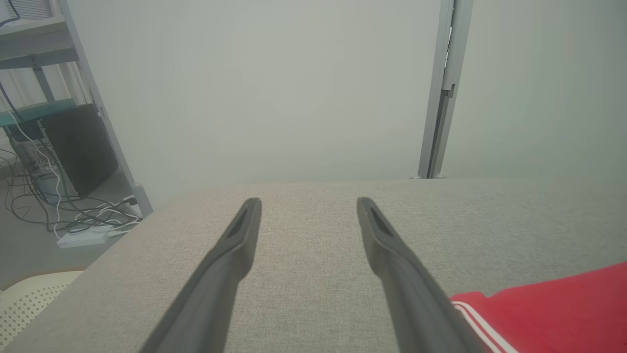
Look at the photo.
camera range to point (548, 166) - 68.4 cm
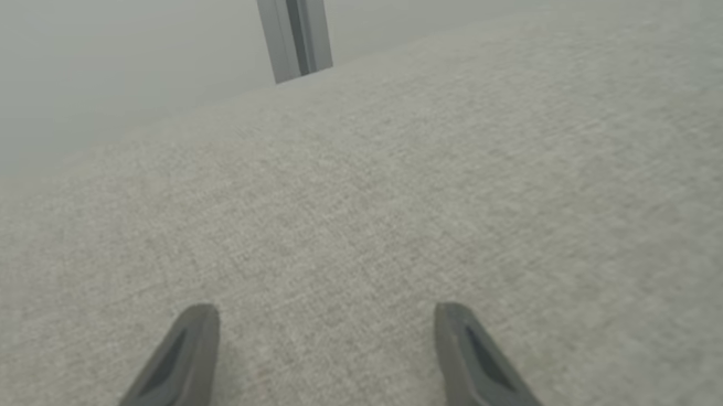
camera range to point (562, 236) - 11.8 cm
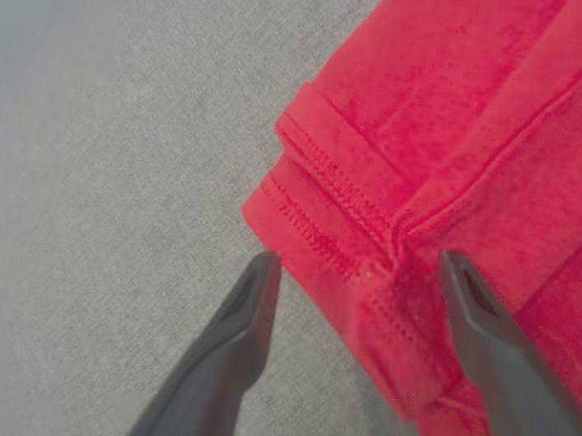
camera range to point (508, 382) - 6.3 cm
